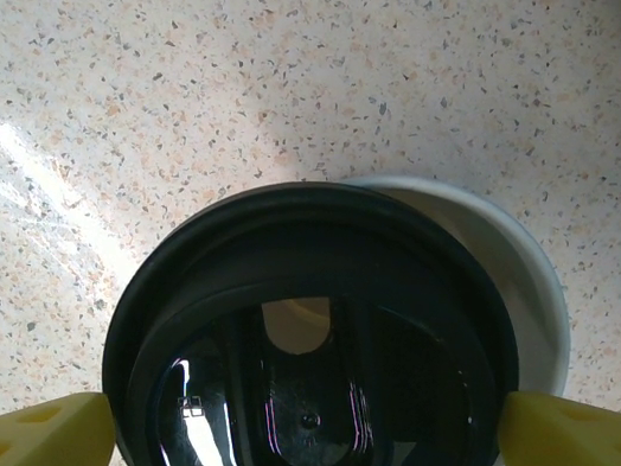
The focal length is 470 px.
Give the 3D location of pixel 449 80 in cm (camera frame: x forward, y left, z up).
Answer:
(20.0, -5.9, 6.5)

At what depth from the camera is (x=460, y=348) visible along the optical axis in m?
0.085

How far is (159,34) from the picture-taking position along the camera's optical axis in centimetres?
19.2

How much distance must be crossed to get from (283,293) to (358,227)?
0.023m

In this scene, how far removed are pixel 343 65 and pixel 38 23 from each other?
5.02 inches

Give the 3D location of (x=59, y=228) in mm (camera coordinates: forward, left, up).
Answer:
(207, 114, 2)

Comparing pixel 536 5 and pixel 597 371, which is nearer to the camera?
pixel 536 5

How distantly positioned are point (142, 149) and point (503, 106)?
0.518 ft

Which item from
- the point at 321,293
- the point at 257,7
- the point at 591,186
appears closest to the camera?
the point at 321,293

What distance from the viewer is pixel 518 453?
0.282 ft

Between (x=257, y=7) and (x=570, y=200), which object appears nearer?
(x=257, y=7)

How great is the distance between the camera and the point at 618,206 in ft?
0.707

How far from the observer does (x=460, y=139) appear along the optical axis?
0.676ft

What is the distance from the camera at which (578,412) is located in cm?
7.9

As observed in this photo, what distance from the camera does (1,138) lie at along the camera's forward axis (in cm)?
19.7

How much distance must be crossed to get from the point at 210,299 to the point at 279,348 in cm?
1.9

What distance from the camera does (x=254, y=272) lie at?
83mm
